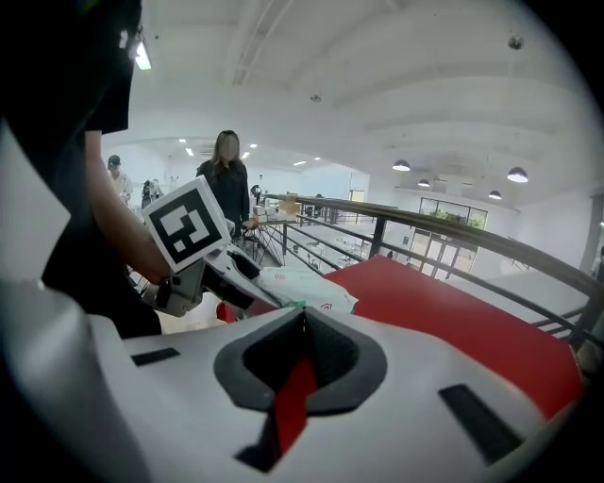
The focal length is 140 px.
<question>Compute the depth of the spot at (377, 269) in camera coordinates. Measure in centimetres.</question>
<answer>Roughly 63.1 centimetres.</answer>
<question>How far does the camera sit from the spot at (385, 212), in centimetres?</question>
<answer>Roughly 81.6 centimetres from the viewpoint.</answer>
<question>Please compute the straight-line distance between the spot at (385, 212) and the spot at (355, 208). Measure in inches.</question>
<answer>About 9.7 inches.</answer>
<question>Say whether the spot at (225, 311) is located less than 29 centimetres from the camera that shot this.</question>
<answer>no</answer>
